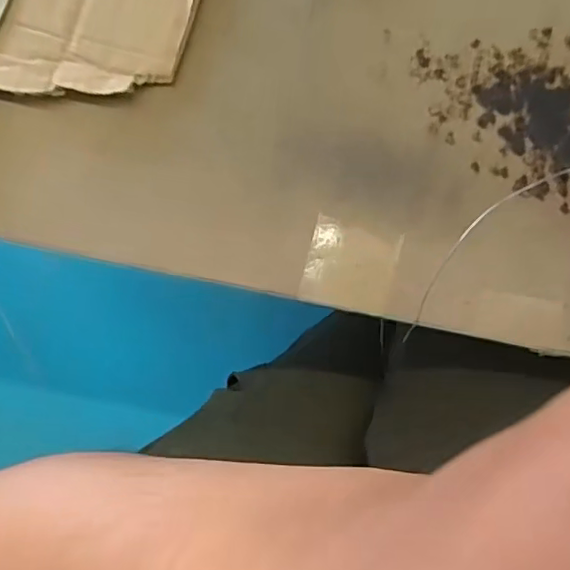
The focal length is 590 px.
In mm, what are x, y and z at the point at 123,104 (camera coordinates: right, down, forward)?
(-80, -90, 306)

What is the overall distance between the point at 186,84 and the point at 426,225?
141 millimetres

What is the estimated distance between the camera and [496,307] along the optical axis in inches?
11.56

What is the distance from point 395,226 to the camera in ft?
0.982

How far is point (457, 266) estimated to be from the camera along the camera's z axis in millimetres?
294

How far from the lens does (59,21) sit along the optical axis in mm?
308

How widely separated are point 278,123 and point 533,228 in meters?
0.142

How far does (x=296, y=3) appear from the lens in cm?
31.2

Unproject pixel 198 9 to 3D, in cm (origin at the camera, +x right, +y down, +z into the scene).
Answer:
(-4.3, -14.1, 31.1)

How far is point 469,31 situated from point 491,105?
41mm

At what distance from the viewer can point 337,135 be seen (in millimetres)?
305

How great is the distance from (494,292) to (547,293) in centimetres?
2.7

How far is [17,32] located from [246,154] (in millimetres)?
125

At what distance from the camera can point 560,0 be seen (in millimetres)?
303

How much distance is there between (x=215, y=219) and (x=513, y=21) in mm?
187

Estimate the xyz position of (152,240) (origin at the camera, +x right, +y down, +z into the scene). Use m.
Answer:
(-0.065, -0.022, 0.303)

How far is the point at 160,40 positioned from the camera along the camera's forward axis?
0.307 metres

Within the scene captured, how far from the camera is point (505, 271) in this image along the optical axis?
29.4 centimetres
